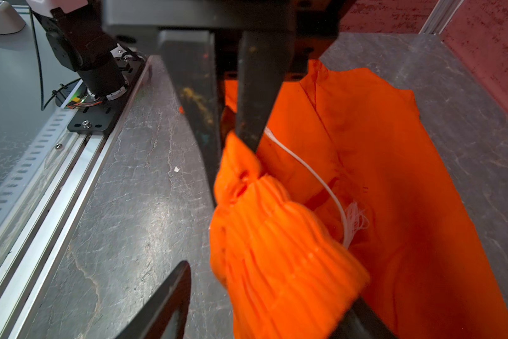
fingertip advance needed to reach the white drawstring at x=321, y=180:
0.194 m
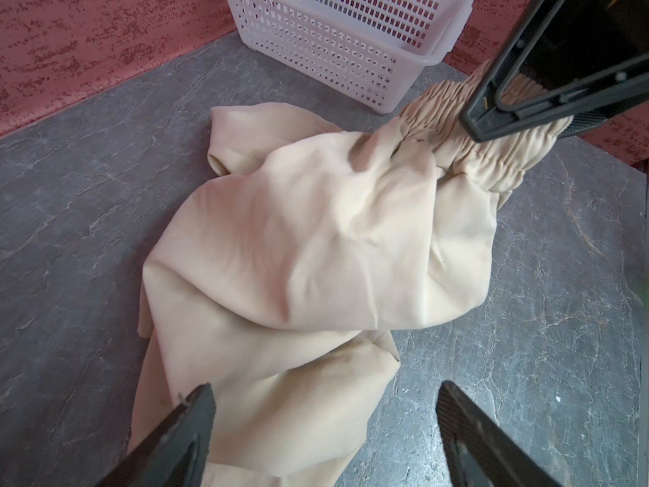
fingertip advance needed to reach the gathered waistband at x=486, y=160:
0.099 m
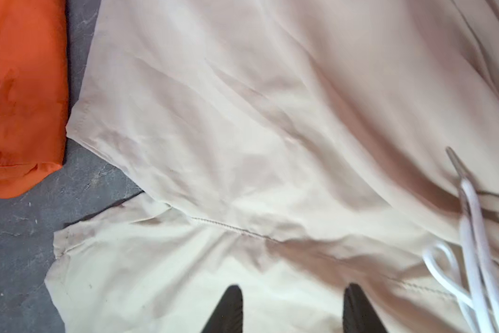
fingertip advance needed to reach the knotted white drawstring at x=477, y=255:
0.058 m
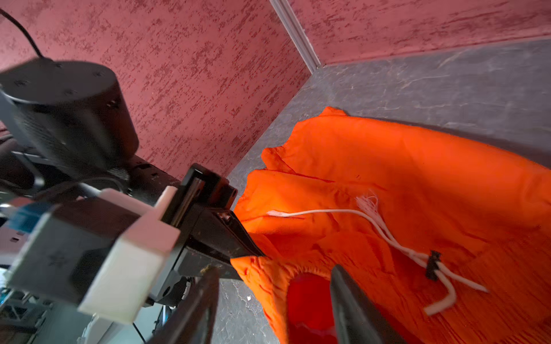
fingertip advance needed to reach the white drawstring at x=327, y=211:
0.203 m
